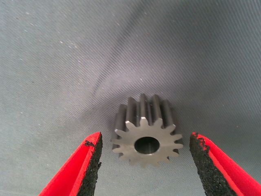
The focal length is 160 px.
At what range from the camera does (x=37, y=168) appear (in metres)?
0.146

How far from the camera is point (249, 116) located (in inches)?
4.29

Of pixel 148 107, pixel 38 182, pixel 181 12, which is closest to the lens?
pixel 181 12

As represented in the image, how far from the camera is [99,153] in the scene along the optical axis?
8.4 cm

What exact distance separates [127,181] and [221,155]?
11.4 centimetres

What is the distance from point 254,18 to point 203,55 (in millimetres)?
28

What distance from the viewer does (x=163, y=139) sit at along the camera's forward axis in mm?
87

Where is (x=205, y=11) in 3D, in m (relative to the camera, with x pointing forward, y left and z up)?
(0.075, -0.035, 0.041)

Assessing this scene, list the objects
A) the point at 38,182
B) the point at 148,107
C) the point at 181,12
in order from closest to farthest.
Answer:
the point at 181,12 → the point at 148,107 → the point at 38,182

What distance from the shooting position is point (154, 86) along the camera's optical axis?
3.82 inches

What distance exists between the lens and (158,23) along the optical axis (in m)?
0.078

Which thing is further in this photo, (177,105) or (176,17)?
(177,105)

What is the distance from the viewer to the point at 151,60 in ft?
0.290

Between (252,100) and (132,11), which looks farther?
(252,100)

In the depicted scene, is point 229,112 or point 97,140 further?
point 229,112

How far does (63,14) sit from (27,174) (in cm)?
15.5

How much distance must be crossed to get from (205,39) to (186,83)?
0.026 metres

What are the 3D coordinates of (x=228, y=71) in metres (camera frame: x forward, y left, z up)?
(0.091, -0.056, 0.015)

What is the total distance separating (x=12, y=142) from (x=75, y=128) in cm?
5.8

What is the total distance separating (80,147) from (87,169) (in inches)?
0.48

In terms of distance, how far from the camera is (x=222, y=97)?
0.331ft

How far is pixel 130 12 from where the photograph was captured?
76mm

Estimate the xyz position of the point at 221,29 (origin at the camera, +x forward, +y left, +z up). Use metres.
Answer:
(0.079, -0.045, 0.034)
